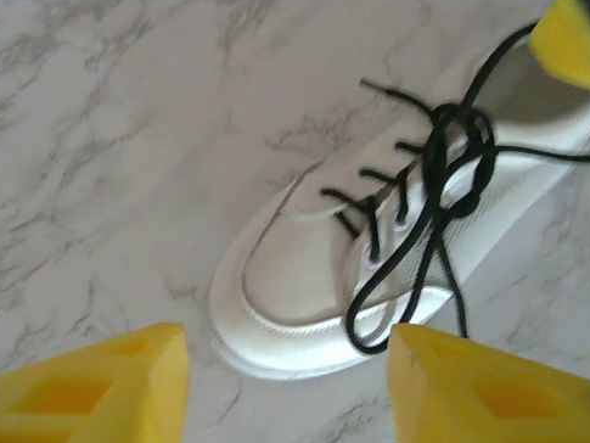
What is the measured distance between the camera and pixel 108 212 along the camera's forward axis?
273 millimetres

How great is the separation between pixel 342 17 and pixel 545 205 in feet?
0.56

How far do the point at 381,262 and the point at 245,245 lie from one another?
0.208ft

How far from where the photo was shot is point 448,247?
211 mm

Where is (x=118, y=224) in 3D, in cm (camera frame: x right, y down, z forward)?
(-10.1, 0.2, 27.0)

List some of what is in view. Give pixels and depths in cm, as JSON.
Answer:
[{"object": "tabletop", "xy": [79, 94], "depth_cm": 29.8}, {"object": "sneaker", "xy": [285, 306], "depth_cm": 20.1}]

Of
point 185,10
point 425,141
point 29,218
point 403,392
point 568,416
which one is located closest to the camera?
point 568,416

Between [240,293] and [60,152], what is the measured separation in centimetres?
16.2

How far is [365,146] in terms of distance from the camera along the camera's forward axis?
0.705 ft

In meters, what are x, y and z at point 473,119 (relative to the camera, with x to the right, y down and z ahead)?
(0.070, -0.040, 0.185)

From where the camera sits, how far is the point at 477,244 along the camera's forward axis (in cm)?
22.6

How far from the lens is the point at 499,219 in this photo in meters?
0.23

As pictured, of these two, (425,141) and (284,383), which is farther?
(284,383)

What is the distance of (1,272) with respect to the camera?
10.38 inches

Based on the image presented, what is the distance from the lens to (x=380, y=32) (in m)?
0.30

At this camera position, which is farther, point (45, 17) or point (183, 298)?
point (45, 17)

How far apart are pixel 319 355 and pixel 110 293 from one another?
0.404ft

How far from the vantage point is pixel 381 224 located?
205 millimetres
